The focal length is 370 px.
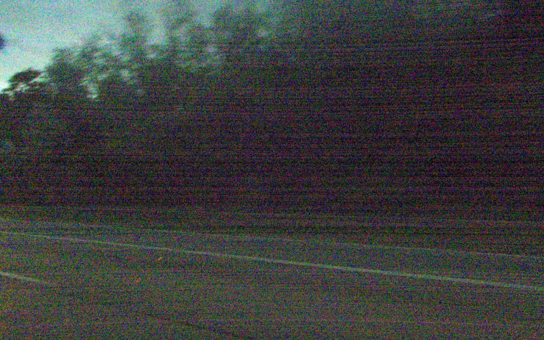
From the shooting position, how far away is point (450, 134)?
19.8 m

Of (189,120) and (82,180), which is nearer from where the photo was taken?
(189,120)

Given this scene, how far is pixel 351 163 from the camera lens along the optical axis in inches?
891

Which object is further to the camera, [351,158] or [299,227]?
[351,158]

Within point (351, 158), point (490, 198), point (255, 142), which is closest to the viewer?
point (490, 198)

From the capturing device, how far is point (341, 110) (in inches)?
960

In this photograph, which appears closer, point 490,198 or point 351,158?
point 490,198

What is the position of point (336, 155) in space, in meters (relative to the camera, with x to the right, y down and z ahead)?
(3.75, -0.78, 21.53)

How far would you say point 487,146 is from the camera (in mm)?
19212

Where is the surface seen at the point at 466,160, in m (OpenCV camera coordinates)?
(11.24, -0.50, 21.28)

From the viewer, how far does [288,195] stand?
25.9 meters

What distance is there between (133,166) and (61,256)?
2312cm

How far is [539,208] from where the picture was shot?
16.4 metres

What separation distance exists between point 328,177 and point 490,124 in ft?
29.1

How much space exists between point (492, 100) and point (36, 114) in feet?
148

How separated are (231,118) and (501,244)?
2924cm

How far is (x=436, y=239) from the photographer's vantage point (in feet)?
35.7

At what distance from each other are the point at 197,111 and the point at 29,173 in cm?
2023

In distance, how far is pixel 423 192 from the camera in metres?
21.4

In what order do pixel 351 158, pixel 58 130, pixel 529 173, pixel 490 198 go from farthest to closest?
pixel 58 130, pixel 351 158, pixel 490 198, pixel 529 173

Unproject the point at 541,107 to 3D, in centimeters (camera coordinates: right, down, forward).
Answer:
(1351, -301, 1857)

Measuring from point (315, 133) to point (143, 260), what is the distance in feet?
50.3

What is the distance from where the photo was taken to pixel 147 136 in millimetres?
28760
